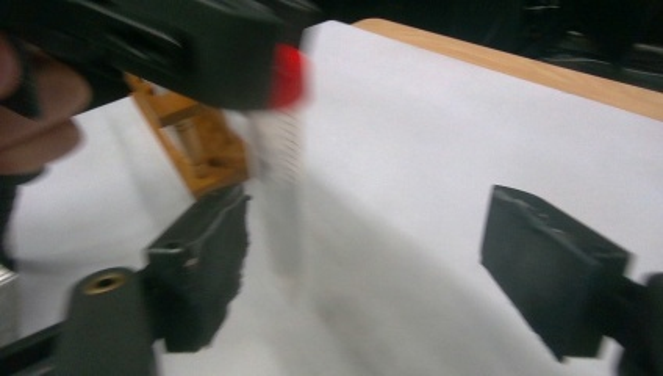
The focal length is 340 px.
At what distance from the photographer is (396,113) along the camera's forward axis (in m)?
0.361

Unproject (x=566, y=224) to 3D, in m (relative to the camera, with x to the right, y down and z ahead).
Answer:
(0.051, 0.008, 0.073)

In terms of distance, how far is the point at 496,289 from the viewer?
209 millimetres

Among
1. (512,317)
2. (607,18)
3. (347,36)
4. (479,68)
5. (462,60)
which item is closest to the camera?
(512,317)

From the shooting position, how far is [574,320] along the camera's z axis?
0.213 feet

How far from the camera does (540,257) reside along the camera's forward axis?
0.073 metres

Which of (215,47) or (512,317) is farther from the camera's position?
(512,317)

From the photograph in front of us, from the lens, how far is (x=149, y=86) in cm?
26.5

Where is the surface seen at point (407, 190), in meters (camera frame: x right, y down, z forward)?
(0.062, 0.002, 0.278)

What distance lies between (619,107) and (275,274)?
1.300 ft

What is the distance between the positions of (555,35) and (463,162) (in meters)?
1.865

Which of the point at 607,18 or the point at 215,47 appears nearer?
the point at 215,47

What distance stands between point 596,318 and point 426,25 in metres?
1.640

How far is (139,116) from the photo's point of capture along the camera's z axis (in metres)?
0.414

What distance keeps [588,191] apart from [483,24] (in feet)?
4.517

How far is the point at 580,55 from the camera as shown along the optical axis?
1674 mm

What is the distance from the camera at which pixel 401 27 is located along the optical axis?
59.1 cm

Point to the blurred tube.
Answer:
(277, 165)
